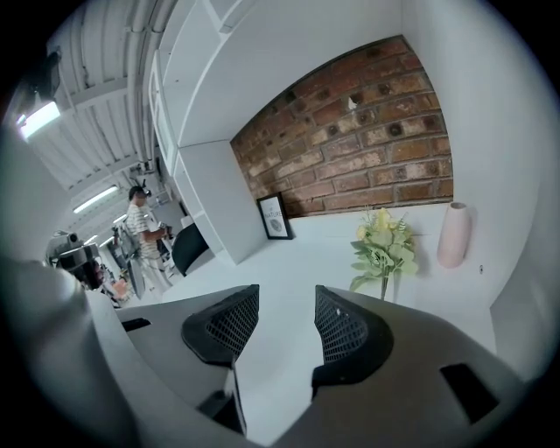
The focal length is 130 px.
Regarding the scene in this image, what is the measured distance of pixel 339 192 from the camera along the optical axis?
1.395 feet

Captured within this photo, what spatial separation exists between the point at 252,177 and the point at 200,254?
1.775 feet

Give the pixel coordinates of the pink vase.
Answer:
(453, 232)

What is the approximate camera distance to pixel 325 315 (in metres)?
0.09

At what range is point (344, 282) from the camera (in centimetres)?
26.9

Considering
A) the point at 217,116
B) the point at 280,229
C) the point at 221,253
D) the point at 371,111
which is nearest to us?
the point at 371,111

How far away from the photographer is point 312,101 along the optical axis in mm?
317

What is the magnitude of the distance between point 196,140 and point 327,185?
0.49 metres

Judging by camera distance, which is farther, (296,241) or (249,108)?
(296,241)

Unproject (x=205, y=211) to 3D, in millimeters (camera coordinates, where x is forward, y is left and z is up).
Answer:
(432, 285, 45)

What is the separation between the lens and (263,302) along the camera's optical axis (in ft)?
0.97

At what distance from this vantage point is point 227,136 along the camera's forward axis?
46.8 centimetres

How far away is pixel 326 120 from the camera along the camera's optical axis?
33.0 centimetres

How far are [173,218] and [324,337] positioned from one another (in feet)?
8.98

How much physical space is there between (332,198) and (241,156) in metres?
0.50

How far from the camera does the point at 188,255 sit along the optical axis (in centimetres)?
63.1

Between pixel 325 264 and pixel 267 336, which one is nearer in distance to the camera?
pixel 267 336

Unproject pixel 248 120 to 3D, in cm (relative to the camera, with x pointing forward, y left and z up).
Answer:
(40.6, 13.6, 38.1)
